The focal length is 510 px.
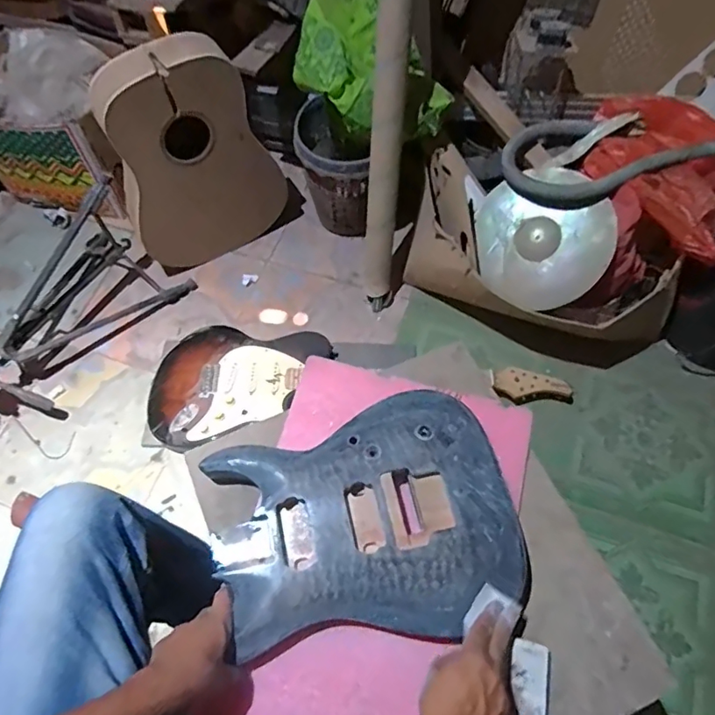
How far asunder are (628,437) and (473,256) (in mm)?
534

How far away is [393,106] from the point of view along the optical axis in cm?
105.0

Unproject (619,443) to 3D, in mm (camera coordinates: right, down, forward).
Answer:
(581, 194, 1151)

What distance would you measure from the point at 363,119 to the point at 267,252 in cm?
45.1

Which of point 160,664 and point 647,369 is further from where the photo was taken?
point 647,369

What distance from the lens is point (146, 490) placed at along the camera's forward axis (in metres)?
1.09

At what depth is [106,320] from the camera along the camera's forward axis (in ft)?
4.21

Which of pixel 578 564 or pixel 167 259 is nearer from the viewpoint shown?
pixel 578 564

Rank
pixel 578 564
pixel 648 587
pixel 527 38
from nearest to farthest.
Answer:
1. pixel 578 564
2. pixel 648 587
3. pixel 527 38

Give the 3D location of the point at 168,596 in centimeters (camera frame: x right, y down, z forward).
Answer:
(-25.9, 32.7, 67.2)

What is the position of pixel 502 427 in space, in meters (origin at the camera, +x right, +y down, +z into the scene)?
(0.199, 0.098, 0.712)

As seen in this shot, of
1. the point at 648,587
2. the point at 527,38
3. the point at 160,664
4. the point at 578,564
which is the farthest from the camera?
the point at 527,38

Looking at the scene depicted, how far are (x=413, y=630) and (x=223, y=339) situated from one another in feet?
2.76

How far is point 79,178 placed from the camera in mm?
1335

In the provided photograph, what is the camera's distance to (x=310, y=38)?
105.8cm

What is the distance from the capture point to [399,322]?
4.287ft

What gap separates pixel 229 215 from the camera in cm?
132.4

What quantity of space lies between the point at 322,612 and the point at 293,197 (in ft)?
3.90

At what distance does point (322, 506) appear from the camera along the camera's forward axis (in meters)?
0.63

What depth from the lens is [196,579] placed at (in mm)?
690

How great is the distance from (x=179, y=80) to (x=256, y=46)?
330 mm

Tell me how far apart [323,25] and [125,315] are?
78.9 cm

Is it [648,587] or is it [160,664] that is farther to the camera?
[648,587]
